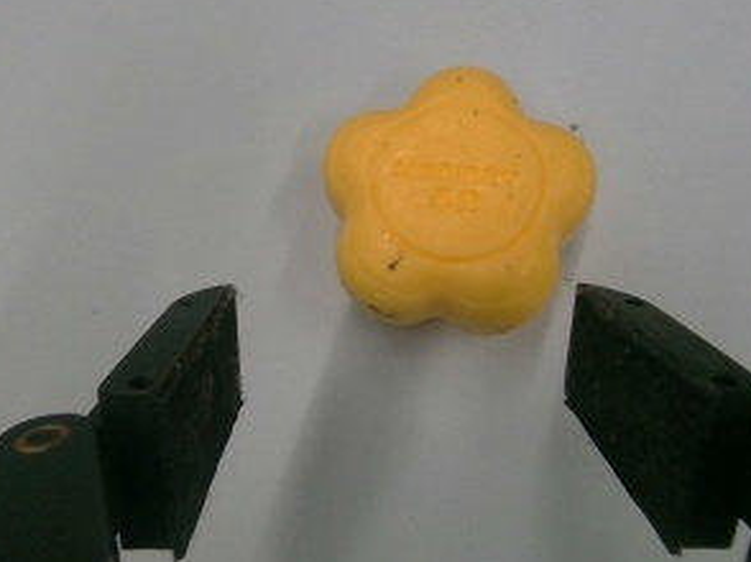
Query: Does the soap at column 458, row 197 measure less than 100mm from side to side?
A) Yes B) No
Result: A
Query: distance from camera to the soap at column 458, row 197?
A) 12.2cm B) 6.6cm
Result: A
